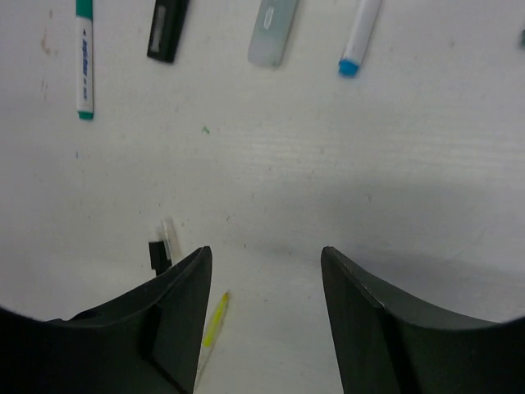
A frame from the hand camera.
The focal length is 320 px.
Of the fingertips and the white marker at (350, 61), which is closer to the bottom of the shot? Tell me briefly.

The fingertips are nearer the bottom of the shot than the white marker at (350, 61).

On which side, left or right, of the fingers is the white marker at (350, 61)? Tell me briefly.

My answer: right.

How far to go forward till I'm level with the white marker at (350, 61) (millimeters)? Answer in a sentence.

It's 101 millimeters.

